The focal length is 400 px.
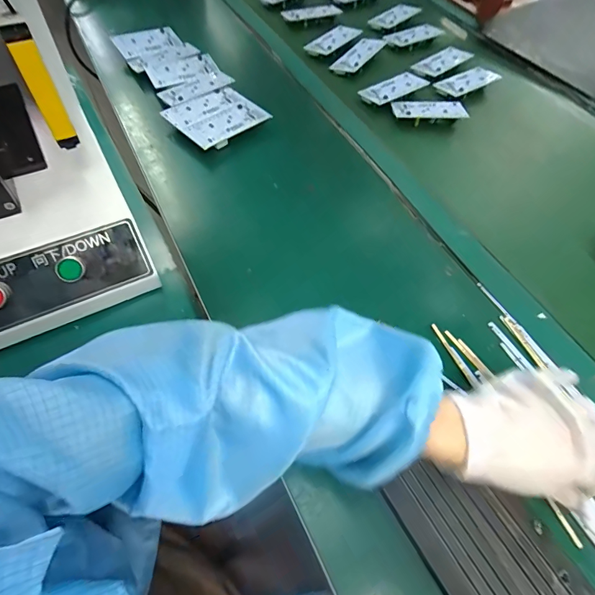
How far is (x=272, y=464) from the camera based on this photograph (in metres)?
0.310

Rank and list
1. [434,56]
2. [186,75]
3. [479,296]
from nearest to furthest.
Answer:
1. [479,296]
2. [186,75]
3. [434,56]

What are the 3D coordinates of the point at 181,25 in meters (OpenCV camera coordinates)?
(-0.329, -0.773, 1.146)

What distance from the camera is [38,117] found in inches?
17.99

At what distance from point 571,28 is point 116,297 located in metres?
1.070

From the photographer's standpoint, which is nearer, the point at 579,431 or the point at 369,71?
the point at 579,431

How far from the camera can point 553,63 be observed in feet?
2.491

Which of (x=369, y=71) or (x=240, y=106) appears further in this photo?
(x=369, y=71)

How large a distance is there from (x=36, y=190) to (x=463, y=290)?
52.7cm

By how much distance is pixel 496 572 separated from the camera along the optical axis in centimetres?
30.9

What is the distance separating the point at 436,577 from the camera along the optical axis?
318 millimetres

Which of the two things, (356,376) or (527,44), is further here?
(527,44)

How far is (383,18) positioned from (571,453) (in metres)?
0.881

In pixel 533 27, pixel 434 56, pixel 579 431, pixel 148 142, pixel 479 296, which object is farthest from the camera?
pixel 533 27

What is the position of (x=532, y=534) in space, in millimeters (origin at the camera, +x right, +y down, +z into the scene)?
(189, 190, 323)

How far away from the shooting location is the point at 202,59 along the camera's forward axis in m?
0.675

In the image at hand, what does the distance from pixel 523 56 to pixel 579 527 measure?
81.3 cm

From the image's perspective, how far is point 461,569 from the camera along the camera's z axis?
314 millimetres

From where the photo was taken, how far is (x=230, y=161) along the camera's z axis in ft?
1.880

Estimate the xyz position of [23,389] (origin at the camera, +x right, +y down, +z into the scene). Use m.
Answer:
(-0.141, 0.048, 0.208)

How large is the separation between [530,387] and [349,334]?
148 millimetres

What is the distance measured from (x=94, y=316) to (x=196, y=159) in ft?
0.832

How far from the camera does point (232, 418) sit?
0.965 feet
